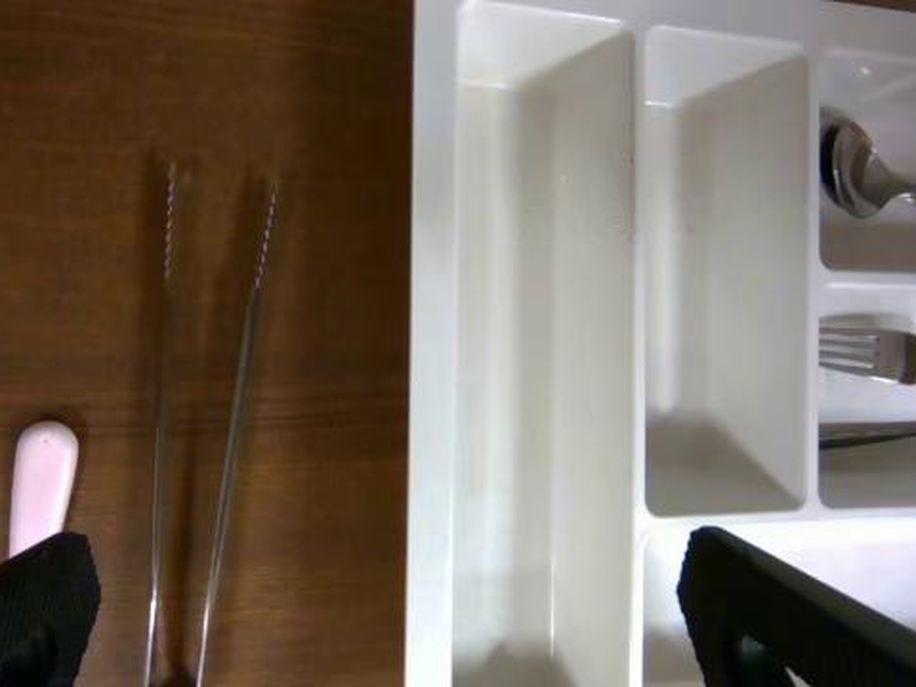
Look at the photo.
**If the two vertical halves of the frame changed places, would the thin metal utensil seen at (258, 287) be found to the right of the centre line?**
yes

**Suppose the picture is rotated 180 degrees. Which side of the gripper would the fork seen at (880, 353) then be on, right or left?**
left

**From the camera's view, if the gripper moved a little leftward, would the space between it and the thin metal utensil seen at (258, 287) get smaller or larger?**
smaller

